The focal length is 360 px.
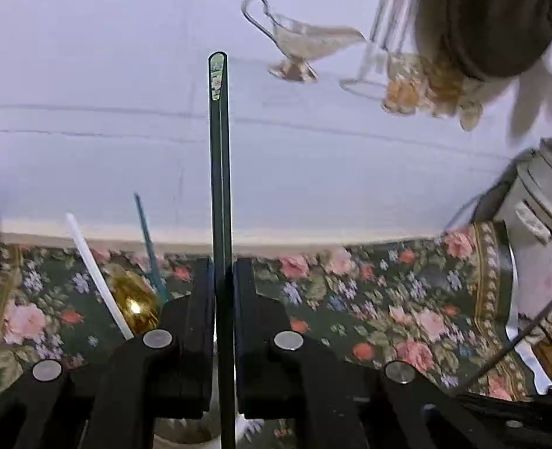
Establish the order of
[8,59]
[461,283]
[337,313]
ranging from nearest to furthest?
1. [8,59]
2. [337,313]
3. [461,283]

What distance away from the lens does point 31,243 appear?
1.207 feet

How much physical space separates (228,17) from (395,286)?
1.392 ft

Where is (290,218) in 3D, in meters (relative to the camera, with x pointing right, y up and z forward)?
(0.020, 0.007, 0.470)

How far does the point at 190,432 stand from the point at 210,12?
351 millimetres

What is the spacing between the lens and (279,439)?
1.019ft

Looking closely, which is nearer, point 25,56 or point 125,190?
point 25,56

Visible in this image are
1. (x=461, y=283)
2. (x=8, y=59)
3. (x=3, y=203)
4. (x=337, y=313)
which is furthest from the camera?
(x=461, y=283)

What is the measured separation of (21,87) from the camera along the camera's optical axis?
26.3cm

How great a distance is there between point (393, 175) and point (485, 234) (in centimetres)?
19.1

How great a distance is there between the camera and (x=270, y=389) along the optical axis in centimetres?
7.2

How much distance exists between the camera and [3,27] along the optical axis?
218mm

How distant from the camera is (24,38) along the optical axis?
0.23 meters

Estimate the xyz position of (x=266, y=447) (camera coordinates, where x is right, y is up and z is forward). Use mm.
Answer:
(-1, -217, 301)

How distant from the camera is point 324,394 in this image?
0.07 meters

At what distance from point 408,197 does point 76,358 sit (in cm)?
47.7

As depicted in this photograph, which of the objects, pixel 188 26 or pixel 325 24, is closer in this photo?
pixel 188 26

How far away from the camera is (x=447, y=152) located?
475 mm

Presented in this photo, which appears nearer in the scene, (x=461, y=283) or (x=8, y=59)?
(x=8, y=59)

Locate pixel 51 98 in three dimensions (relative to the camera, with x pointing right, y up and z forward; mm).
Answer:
(-216, 118, 281)

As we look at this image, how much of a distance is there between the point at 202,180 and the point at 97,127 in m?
0.13

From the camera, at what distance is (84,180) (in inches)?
13.83

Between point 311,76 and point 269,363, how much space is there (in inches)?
12.87
